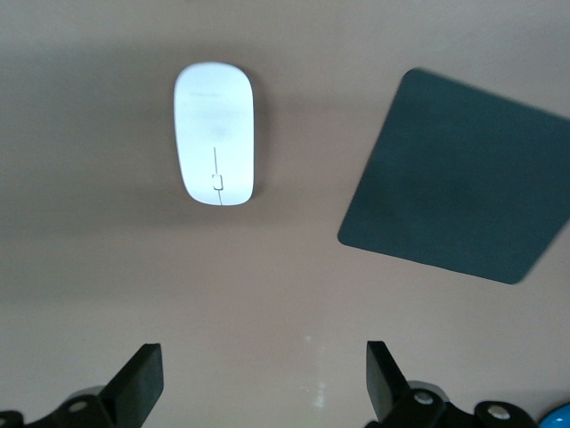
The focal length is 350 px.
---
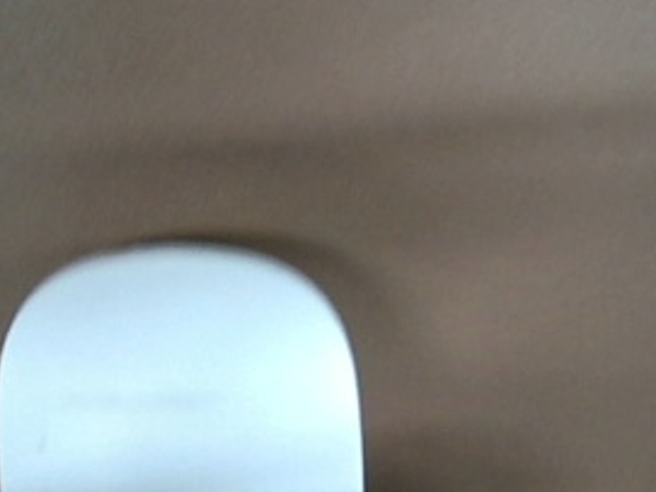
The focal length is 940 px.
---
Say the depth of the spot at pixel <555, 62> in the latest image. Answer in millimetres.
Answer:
about 144 millimetres
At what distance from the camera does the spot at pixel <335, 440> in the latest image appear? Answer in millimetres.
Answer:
about 147 millimetres
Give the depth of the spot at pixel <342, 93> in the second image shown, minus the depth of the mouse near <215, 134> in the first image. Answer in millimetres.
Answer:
-113 millimetres
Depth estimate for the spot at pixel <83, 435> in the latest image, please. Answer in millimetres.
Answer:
about 145 millimetres
